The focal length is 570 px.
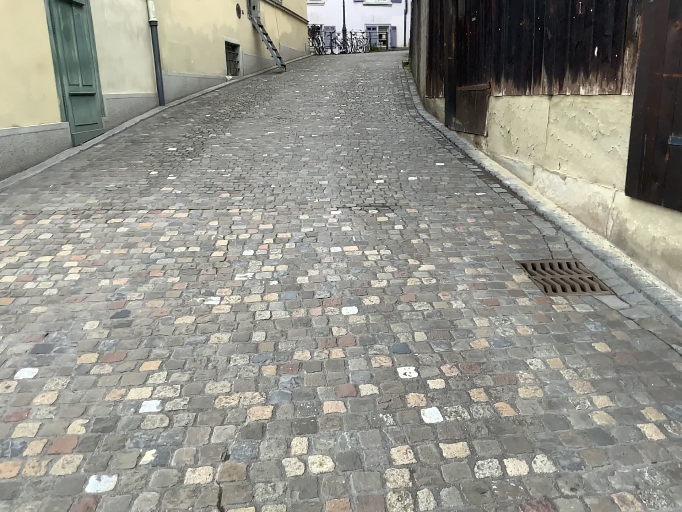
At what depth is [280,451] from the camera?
2.05 m

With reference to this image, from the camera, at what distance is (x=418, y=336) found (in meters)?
2.78

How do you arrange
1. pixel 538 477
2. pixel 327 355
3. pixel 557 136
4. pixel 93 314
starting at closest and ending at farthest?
1. pixel 538 477
2. pixel 327 355
3. pixel 93 314
4. pixel 557 136

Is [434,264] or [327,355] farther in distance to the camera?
[434,264]

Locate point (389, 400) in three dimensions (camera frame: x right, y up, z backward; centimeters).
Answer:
(22, -59, -232)

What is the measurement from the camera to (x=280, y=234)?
411cm

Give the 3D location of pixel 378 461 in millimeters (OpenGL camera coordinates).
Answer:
(151, -719, -1987)

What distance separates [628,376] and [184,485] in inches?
73.3

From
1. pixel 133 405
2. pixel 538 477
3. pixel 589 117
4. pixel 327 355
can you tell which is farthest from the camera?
pixel 589 117

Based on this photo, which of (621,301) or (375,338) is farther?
(621,301)

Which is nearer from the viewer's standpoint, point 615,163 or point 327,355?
point 327,355

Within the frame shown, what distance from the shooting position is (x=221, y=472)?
196 centimetres

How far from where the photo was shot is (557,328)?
9.29 ft

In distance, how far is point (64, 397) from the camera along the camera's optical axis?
2367 millimetres

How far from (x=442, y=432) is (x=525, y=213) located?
285cm

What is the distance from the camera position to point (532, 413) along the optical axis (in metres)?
2.20

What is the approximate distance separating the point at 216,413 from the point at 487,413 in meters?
1.07

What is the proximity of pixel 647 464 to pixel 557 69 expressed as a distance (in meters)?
3.28

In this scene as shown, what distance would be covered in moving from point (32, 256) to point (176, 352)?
174 centimetres

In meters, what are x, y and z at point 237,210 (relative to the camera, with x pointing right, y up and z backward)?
(-0.80, 0.37, -4.61)

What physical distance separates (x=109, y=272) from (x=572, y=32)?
3.59 meters

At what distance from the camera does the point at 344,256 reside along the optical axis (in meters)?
3.74

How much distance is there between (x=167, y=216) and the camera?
4531 mm
